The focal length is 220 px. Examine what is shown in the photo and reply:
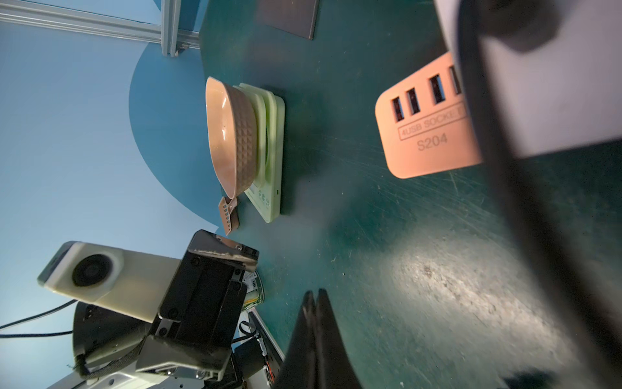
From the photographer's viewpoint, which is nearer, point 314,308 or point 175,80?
point 314,308

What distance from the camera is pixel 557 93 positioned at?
0.236 ft

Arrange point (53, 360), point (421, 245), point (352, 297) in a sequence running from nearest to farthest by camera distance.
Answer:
point (421, 245), point (352, 297), point (53, 360)

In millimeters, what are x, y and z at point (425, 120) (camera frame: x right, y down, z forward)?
(57, -30, 110)

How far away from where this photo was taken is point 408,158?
4.72 inches

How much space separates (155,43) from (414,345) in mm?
856

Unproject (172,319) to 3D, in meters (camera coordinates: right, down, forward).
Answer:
(-0.107, 0.098, 0.170)

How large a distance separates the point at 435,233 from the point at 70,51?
2.822ft

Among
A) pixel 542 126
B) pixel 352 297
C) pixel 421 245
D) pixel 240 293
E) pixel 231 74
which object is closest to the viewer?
pixel 542 126

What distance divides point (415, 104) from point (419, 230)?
0.269ft

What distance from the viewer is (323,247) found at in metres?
0.25

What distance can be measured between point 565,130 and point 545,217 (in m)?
0.05

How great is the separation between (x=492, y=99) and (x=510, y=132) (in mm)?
14

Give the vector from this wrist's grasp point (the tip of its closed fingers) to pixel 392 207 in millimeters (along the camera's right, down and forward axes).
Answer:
(62, -33, 73)

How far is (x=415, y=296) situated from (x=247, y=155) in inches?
8.55

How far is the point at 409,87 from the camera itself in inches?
4.49

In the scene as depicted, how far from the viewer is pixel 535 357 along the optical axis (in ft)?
0.37

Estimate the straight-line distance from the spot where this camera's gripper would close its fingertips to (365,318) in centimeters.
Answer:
14.7

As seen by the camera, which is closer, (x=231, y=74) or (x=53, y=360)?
(x=231, y=74)

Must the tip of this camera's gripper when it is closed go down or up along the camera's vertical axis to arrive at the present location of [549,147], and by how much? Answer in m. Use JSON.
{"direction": "up", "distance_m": 0.063}

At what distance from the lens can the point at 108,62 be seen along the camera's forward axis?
22.76 inches

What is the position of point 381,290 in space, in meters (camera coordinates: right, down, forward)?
(0.062, 0.087, 0.190)

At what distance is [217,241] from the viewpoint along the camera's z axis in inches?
8.14

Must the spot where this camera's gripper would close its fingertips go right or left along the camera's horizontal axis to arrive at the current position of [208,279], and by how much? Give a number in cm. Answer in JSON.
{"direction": "left", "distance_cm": 9.3}

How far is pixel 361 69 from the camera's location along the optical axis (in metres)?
0.17

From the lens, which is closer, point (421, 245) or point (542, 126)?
point (542, 126)

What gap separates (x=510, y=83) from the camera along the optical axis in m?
0.08
